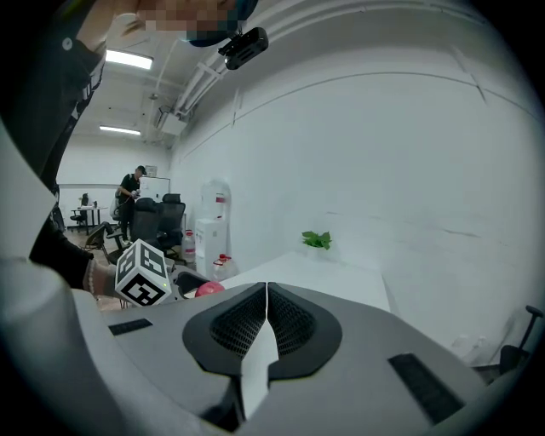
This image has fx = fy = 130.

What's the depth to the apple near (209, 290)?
10.0 inches
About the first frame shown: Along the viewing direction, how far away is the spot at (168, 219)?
65.2 inches
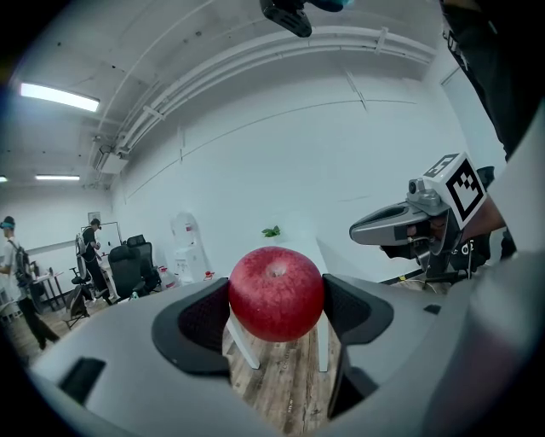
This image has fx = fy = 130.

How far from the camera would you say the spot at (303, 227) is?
51.4 inches
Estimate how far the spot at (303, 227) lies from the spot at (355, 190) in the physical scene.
25.6 inches
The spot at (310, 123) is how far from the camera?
46.2 inches
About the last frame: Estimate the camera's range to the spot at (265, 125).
50.6 inches
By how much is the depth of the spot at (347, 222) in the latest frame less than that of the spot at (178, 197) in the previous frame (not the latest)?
27.9 inches
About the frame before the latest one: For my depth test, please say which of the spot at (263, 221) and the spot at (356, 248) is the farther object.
the spot at (263, 221)
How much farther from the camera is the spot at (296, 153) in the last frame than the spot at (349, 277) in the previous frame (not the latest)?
26.1 inches
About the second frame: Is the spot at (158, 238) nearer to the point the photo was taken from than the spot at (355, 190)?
no
